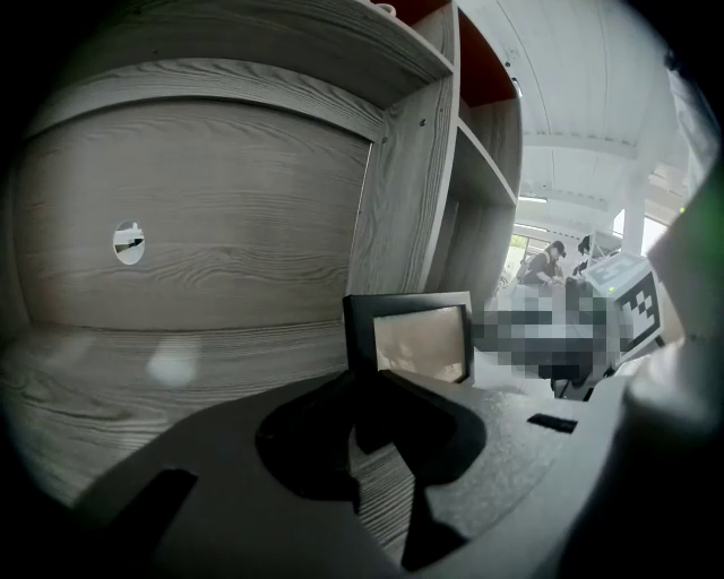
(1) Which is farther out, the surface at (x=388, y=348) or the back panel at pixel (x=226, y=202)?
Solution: the back panel at pixel (x=226, y=202)
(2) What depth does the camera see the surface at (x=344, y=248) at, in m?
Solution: 0.244 meters
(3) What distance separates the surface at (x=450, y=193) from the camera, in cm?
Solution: 30.6 centimeters
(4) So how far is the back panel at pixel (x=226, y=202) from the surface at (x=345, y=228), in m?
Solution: 0.154 meters
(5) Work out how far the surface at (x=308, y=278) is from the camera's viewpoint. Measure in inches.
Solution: 9.1 inches
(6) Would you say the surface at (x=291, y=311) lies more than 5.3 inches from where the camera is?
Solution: yep
